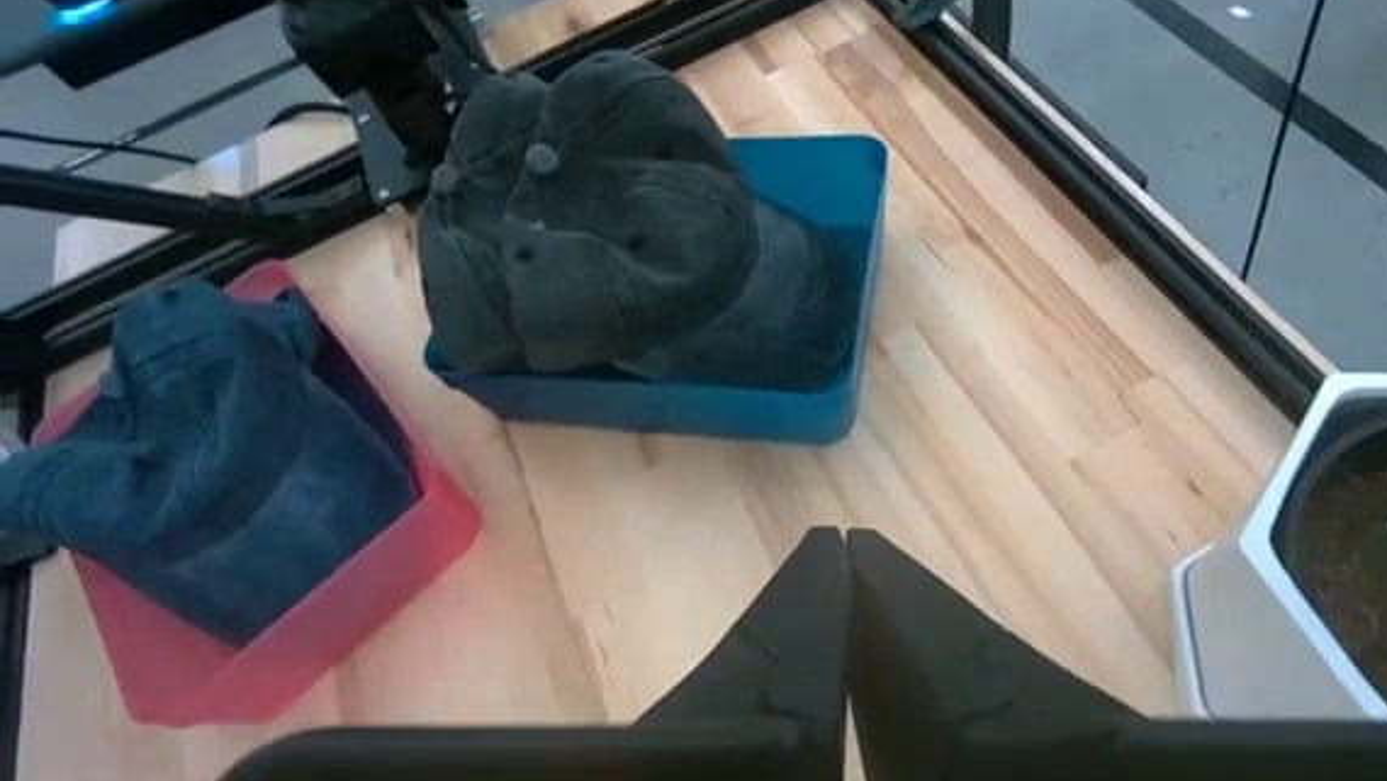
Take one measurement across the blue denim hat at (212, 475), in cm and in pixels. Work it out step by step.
Actual size: about 17.1 cm
Edge pixels: (130, 583), (320, 336)
Size in pixels = sqrt((320 - 130)^2 + (583 - 336)^2) = 312 px
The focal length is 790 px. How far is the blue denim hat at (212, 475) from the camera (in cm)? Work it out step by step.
Distance = focal length * actual size / size in pixels = 790 * 17.1 / 312 = 43.3 cm
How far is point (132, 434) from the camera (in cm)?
44.3
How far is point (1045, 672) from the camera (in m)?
0.066
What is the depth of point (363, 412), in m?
0.499
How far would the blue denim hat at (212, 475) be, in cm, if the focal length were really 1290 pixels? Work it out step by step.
Distance = focal length * actual size / size in pixels = 1290 * 17.1 / 312 = 70.7 cm
